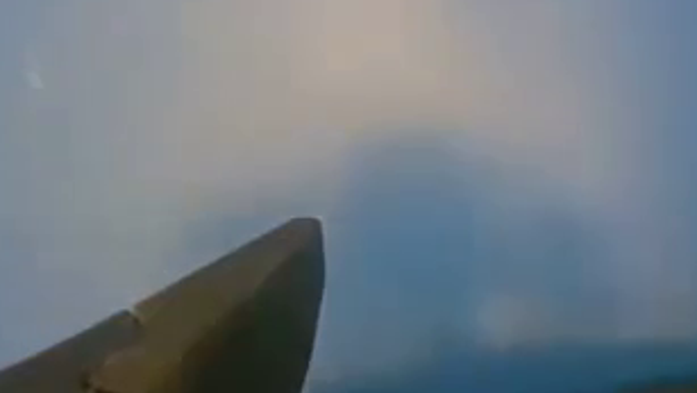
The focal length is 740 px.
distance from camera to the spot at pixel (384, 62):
0.192 metres
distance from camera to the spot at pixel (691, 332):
0.186 metres
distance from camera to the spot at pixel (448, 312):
0.193 metres
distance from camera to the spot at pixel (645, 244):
0.186 metres
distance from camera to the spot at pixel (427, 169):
0.192 metres
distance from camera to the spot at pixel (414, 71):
0.191 metres
